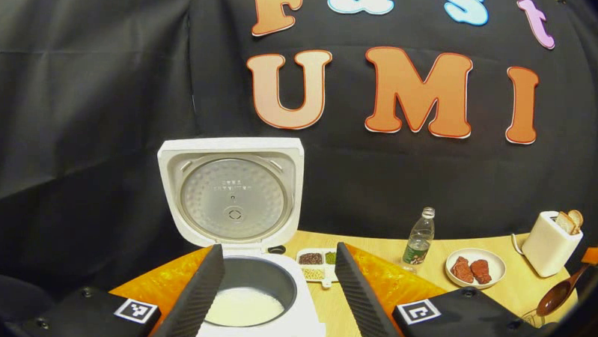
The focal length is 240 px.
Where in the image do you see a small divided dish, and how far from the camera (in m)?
[318, 259], 0.661 m

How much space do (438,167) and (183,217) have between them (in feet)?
2.38

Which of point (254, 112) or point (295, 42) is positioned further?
point (254, 112)

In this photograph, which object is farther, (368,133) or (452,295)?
(368,133)

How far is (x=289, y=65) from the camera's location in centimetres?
78.8

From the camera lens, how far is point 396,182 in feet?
2.48

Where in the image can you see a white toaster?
(548, 244)

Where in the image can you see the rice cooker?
[257,320]

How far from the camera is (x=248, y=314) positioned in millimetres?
376

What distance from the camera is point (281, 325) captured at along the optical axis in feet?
0.87

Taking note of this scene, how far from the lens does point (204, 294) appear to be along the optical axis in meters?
0.10

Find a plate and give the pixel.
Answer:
[475, 268]

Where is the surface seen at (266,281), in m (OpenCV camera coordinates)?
(-0.063, 0.265, 0.441)

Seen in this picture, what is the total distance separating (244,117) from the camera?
38.50 inches

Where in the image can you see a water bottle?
(419, 240)

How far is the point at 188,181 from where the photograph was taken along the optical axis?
380 mm

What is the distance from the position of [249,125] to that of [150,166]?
452 millimetres

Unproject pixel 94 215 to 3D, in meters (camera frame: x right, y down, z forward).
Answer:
(-0.631, 0.184, 0.534)

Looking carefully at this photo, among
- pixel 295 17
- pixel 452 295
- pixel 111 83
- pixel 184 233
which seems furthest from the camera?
pixel 295 17

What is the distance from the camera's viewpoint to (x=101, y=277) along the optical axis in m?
0.53

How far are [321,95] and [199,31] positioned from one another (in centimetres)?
72.5

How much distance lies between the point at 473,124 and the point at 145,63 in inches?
46.02
